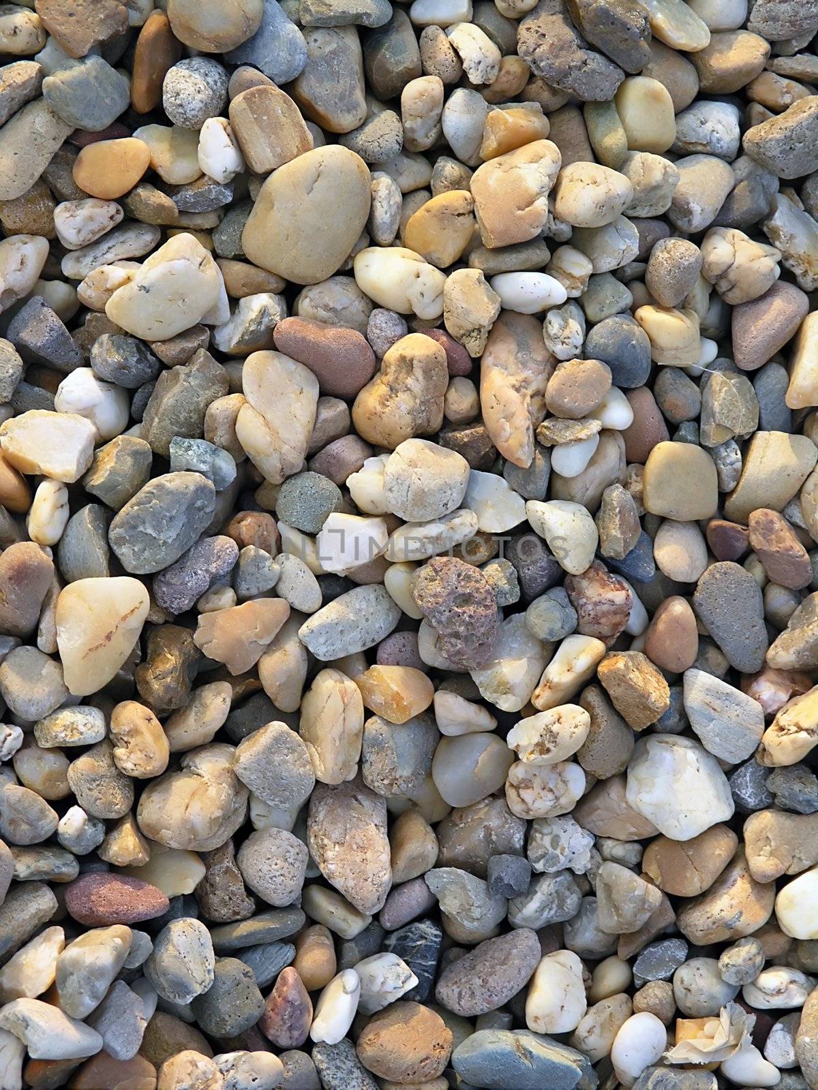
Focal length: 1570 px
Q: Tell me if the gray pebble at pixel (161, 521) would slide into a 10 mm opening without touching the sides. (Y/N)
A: N.
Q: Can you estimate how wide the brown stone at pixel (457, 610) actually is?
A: 21 mm.
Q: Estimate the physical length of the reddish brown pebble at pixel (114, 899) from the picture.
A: 29 mm.
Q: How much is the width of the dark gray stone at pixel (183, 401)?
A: 18 mm.
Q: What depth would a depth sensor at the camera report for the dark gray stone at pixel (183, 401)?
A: 460 mm.
